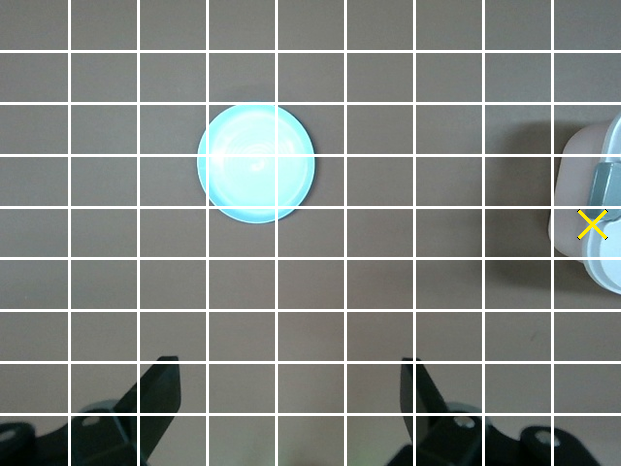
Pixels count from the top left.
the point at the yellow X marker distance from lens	43 centimeters
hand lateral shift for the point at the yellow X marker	33 centimeters to the right
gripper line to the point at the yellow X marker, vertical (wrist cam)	5 centimeters up
